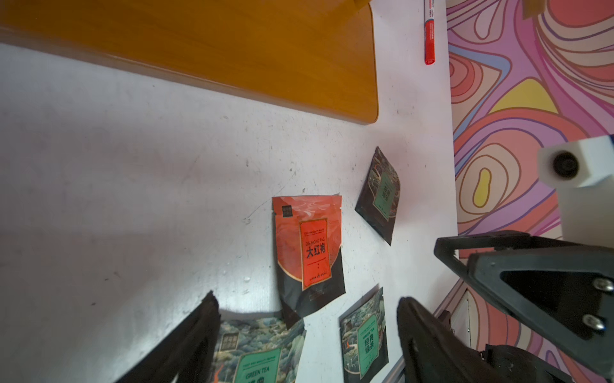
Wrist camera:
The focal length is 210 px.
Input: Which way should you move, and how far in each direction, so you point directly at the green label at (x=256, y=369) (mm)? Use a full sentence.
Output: Aiming the tool tip at the green label at (x=256, y=369) without moving forward requires 33 mm to the left and 71 mm down.
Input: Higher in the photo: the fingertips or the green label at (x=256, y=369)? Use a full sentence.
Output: The fingertips are higher in the photo.
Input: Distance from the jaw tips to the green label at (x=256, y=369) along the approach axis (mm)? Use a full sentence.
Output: The approach depth from the fingertips to the green label at (x=256, y=369) is about 11 mm.
